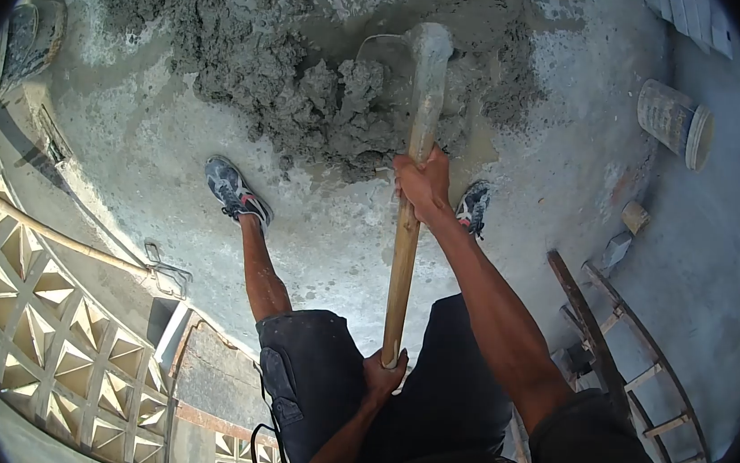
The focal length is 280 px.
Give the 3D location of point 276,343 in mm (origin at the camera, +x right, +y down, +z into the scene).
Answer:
(-187, 223, 497)

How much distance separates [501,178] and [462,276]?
2.166ft

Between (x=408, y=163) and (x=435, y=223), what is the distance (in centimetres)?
8.9

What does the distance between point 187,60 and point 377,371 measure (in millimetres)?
789

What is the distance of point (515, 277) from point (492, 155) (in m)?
0.797

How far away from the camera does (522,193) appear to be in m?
0.920

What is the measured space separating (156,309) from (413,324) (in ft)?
4.255

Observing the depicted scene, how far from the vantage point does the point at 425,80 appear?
1.069 ft

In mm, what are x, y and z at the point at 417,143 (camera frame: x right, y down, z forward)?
(68, -125, 372)

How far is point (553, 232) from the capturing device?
1121 mm

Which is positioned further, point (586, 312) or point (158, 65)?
point (586, 312)

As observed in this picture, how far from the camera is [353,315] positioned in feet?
4.108

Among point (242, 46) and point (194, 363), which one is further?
point (194, 363)

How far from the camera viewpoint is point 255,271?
2.023 feet

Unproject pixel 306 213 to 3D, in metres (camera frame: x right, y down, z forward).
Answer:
(-0.196, -0.057, 0.836)

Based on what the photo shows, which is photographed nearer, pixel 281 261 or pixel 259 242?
pixel 259 242

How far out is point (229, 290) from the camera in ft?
3.321

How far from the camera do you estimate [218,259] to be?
2.940ft

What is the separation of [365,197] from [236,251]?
19.37 inches

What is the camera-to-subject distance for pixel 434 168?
0.361 meters

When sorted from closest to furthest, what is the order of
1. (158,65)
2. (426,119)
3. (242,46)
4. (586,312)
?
(426,119) → (242,46) → (158,65) → (586,312)

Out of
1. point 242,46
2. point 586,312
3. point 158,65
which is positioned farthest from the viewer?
point 586,312

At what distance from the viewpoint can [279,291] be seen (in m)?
0.615
